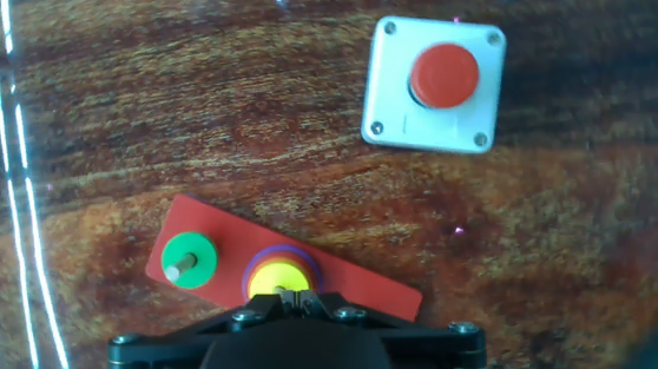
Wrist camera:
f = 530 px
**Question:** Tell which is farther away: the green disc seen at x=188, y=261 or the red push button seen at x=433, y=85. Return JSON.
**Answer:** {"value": "green disc"}

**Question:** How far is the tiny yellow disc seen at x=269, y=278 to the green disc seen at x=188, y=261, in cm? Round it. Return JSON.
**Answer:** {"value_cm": 5}

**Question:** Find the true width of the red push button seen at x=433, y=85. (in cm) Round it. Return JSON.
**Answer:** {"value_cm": 3}

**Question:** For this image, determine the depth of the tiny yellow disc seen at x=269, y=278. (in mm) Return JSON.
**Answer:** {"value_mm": 322}

